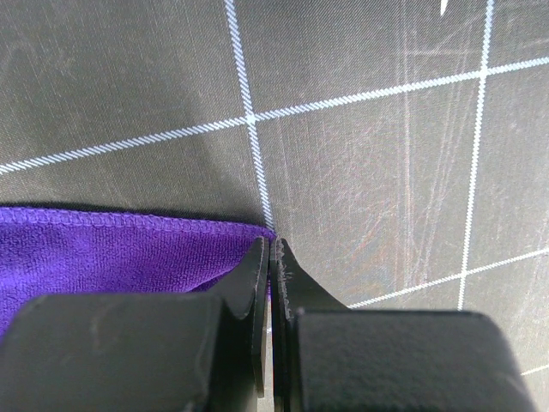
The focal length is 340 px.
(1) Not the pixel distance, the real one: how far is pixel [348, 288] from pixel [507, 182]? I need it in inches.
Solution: It's about 3.9 in.
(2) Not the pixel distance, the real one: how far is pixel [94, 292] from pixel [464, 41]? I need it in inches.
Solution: It's about 7.5 in.
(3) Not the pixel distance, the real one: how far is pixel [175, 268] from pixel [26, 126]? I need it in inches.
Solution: It's about 3.0 in.
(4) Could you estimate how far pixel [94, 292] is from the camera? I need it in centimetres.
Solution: Roughly 14.6 cm.
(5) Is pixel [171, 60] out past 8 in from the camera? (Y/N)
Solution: N.
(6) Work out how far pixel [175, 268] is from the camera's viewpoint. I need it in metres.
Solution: I'd say 0.148 m.
